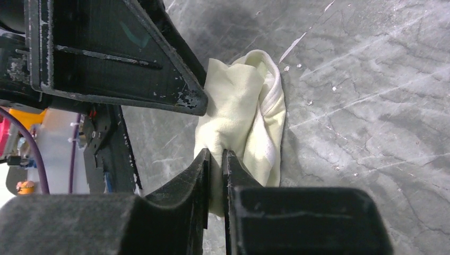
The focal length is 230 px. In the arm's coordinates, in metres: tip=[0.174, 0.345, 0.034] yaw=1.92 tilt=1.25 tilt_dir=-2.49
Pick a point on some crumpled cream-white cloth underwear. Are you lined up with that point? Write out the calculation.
Crumpled cream-white cloth underwear: pixel (245, 119)
Going straight down, the gripper lands at: (243, 158)
Offset right in the picture ≈ 0.018 m
Offset up in the picture ≈ 0.021 m
Picture right, in the arm's axes = (cos(yaw), sin(yaw)) = (cos(1.92), sin(1.92)) = (-0.342, 0.940)
Picture up, in the arm's axes = (-sin(yaw), cos(yaw)) = (-0.940, -0.342)
Move = offset right × picture right + offset up × picture up = 0.018 × (-0.342, 0.940) + 0.021 × (-0.940, -0.342) = (-0.026, 0.010) m
New position = tip + move = (0.174, 0.345) + (-0.026, 0.010) = (0.148, 0.355) m
Length of the move = √((-0.026)² + 0.010²) = 0.028 m
Lined up (within 0.02 m)? 0.028 ≥ 0.02, so no
